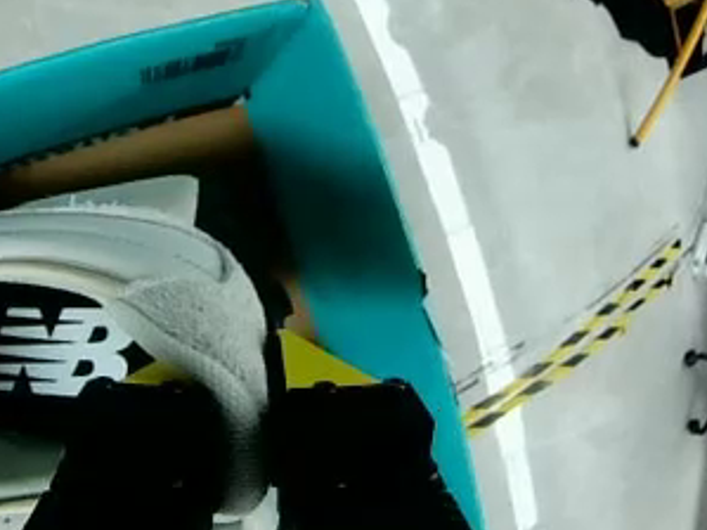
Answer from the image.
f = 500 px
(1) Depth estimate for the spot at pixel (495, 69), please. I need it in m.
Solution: roughly 1.32 m
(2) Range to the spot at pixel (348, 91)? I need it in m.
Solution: roughly 0.16 m
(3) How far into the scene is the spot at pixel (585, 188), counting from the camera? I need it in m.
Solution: roughly 1.46 m
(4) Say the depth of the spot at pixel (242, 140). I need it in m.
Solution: roughly 0.29 m
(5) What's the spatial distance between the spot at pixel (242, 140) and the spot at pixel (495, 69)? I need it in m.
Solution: roughly 1.22 m
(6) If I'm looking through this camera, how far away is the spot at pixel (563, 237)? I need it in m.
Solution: roughly 1.43 m
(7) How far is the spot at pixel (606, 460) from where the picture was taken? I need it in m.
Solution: roughly 1.59 m
